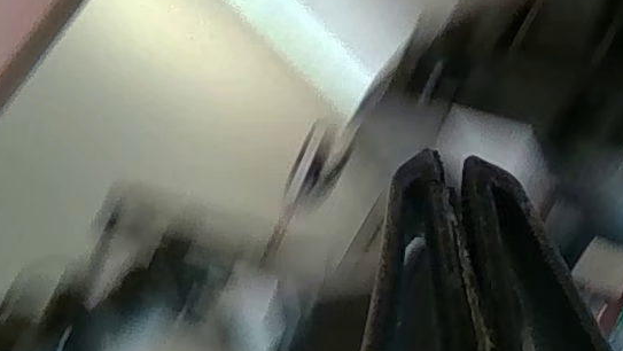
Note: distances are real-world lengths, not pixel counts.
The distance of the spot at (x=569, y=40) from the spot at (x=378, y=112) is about 172 mm.
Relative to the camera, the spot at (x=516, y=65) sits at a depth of 591 mm.
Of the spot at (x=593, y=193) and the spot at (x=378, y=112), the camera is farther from the spot at (x=378, y=112).
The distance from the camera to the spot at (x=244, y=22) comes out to 1292 mm.
